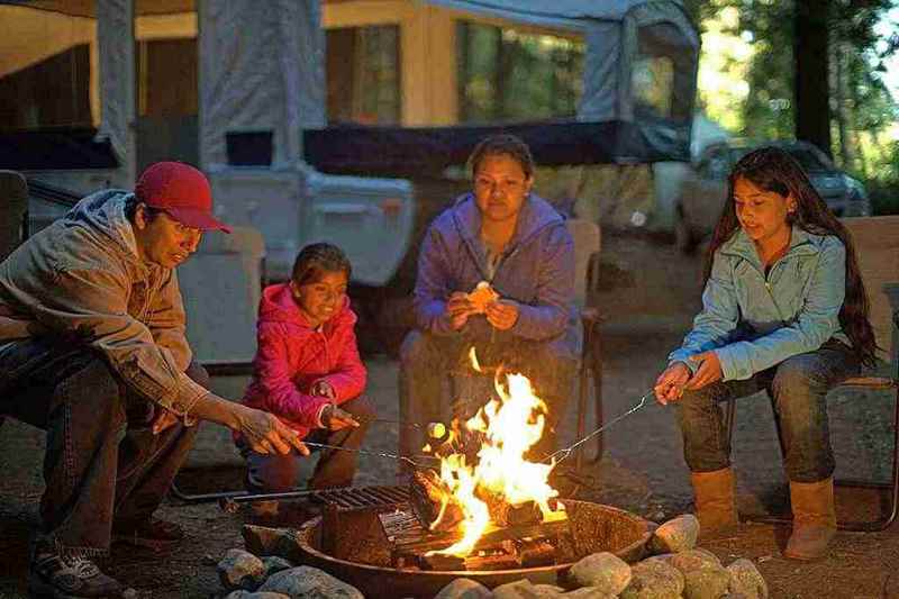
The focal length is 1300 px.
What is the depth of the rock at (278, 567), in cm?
331.6
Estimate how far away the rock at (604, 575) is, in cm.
306.8
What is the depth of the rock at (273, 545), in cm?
356.2
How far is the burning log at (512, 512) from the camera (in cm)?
332.4
